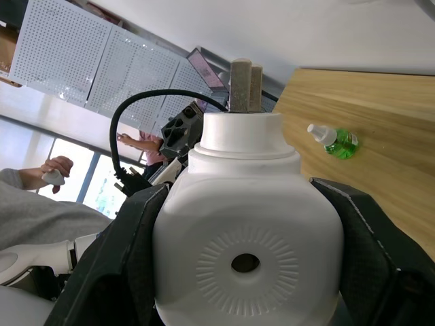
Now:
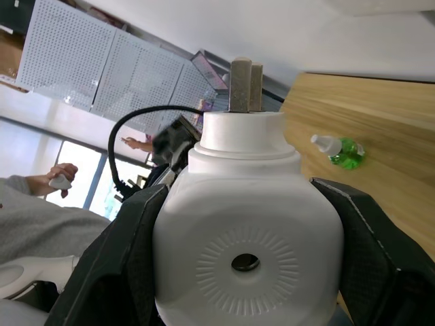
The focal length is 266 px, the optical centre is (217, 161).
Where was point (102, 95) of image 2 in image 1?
[97, 91]
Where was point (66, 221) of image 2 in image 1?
[61, 214]
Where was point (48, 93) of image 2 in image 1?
[42, 88]
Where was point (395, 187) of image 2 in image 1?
[388, 175]
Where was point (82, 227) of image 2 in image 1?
[77, 220]
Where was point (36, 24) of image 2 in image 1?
[30, 18]
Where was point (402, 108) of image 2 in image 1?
[395, 99]
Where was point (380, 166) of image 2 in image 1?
[374, 155]
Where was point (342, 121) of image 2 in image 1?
[337, 113]
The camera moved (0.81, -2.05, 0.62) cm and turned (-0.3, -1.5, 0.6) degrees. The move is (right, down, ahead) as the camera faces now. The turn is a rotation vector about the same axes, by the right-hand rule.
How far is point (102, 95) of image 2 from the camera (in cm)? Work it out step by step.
Same point in image 1: (97, 91)
Lens distortion: small
Corrected for the turn = (97, 91) rotated by (0.3, 1.5, -0.6) degrees = (104, 92)
Shift in y = 92 - 95 = -3 px, too small to triangulate
Estimated depth ≈ 146.8 cm
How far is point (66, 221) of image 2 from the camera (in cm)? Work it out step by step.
Same point in image 1: (61, 214)
Lens distortion: small
Corrected for the turn = (61, 214) rotated by (0.3, 1.5, -0.6) degrees = (71, 213)
Shift in y = 213 - 221 = -8 px, too small to triangulate
Estimated depth ≈ 76.8 cm
